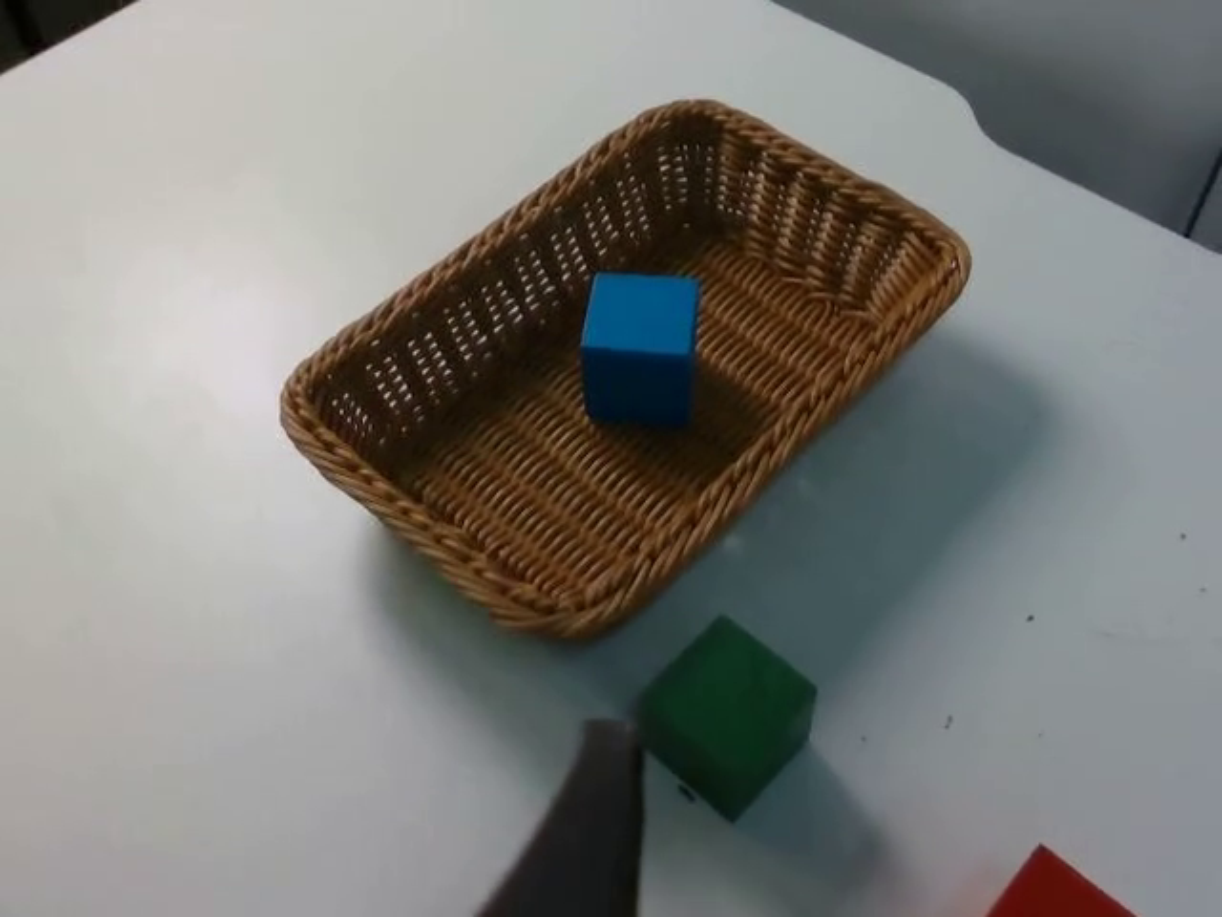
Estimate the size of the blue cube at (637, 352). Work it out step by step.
Physical size ≈ 7.1 cm
Endpoints: (634, 423), (642, 276)
Size in pixels = √((642 - 634)² + (423 - 276)²) = 147 px
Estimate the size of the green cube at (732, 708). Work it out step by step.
Physical size ≈ 6.5 cm
Endpoints: (674, 773), (778, 658)
Size in pixels = √((778 - 674)² + (773 - 658)²) = 155 px
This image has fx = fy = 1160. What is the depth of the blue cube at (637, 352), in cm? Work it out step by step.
Distance from the camera = focal length · physical size / size in pixels = 1160 · 7.1 / 147 = 56.0 cm
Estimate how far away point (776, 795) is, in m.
0.476
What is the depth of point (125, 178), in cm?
71.5
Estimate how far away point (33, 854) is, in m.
0.472
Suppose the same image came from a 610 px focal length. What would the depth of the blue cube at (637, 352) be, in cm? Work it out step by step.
Distance from the camera = focal length · physical size / size in pixels = 610 · 7.1 / 147 = 29.5 cm
